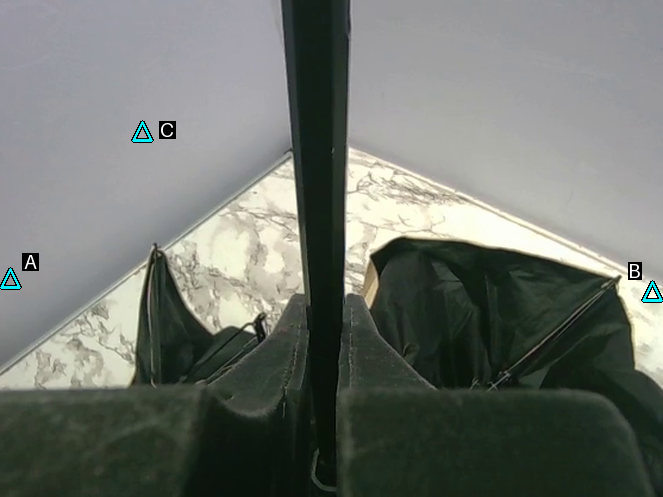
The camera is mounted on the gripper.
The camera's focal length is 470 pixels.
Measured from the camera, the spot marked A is 65.2 cm away.
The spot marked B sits 54.1 cm from the camera.
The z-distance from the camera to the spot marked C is 69.3 cm.
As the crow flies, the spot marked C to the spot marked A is 27.1 cm.
